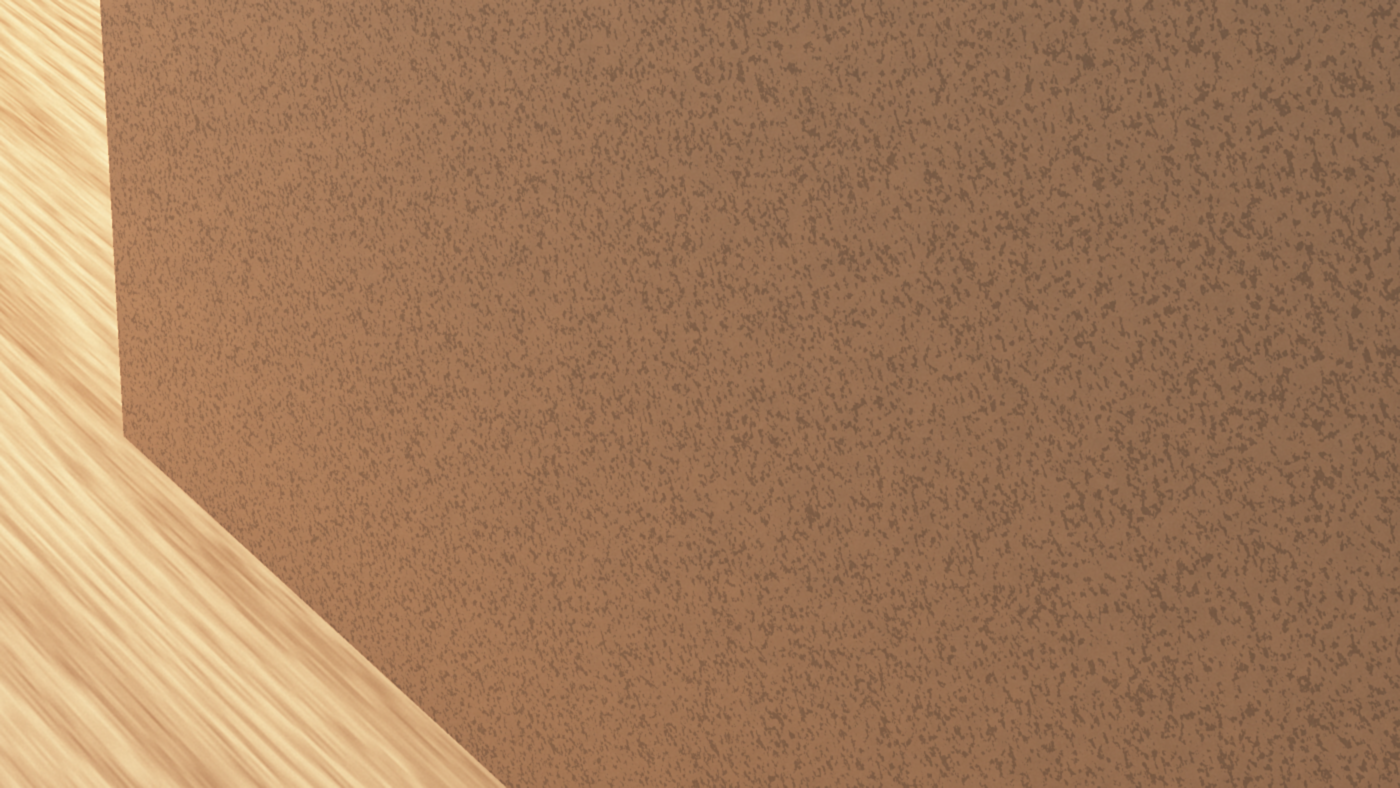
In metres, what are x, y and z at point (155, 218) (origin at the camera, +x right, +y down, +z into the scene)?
(-0.084, -0.027, 0.470)

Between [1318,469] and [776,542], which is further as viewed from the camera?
[776,542]

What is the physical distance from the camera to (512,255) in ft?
1.250

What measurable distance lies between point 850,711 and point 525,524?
68 millimetres

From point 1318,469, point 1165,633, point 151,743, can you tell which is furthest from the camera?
point 151,743

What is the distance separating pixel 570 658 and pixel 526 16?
0.279 ft

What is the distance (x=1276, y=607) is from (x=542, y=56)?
125mm

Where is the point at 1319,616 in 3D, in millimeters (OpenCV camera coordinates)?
(56, 20, 275)

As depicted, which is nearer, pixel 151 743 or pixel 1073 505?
pixel 1073 505

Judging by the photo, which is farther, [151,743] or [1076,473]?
[151,743]

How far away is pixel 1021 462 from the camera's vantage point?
30.6cm

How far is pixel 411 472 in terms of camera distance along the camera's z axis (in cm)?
41.9

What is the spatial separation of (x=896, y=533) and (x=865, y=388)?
0.016m

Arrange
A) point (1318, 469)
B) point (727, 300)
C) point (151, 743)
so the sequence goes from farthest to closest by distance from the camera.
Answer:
point (151, 743), point (727, 300), point (1318, 469)

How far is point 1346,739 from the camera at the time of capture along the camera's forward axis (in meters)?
0.276

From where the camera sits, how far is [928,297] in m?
0.312

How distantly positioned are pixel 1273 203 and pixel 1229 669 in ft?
0.155

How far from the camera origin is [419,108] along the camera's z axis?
15.42 inches

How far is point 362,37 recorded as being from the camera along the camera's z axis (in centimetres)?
40.0

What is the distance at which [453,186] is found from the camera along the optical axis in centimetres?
38.9

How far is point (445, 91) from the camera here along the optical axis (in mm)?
385

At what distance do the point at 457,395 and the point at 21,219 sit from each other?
202 mm

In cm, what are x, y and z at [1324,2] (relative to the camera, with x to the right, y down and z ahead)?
(5.3, -3.3, 25.7)
